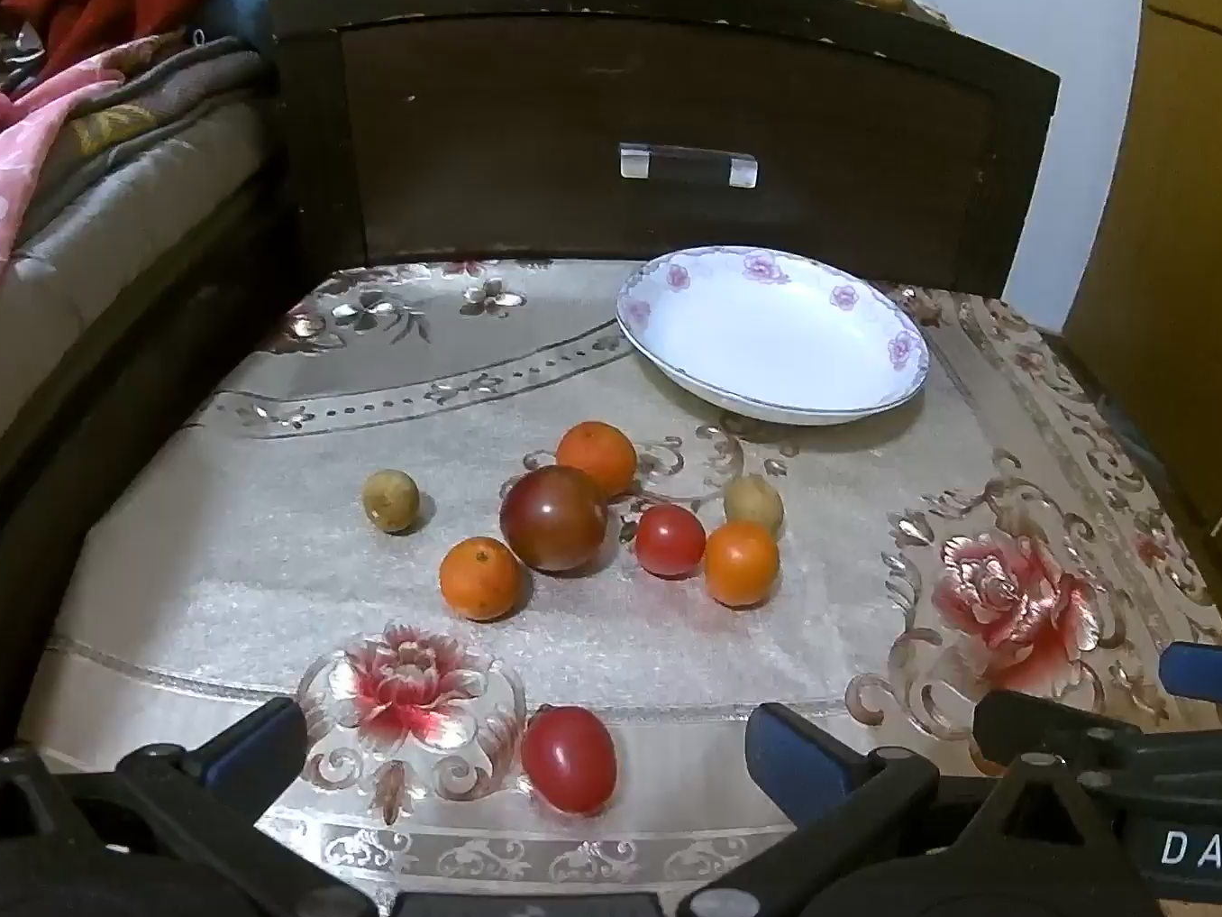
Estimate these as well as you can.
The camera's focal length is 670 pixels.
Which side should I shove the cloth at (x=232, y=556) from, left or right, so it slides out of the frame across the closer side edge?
right
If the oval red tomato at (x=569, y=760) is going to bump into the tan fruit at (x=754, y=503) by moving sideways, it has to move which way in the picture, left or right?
right
